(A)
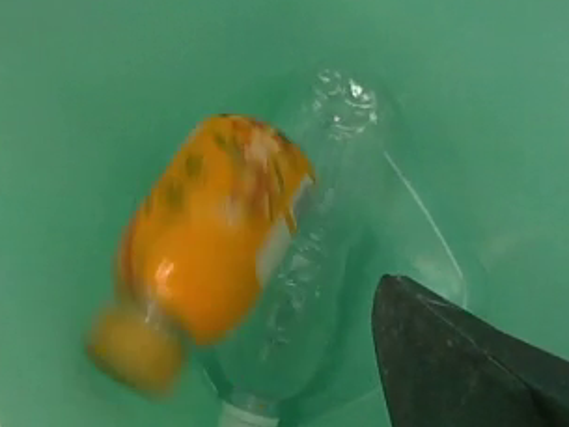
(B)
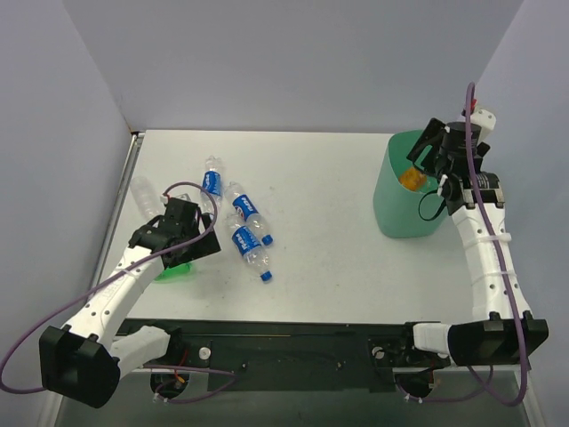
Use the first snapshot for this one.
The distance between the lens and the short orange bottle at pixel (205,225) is 30.9 cm.
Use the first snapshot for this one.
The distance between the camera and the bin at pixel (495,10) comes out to 26.7 cm.
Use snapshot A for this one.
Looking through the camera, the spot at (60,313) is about 28.7 cm away.
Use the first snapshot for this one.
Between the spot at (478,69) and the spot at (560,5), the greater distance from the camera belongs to the spot at (478,69).
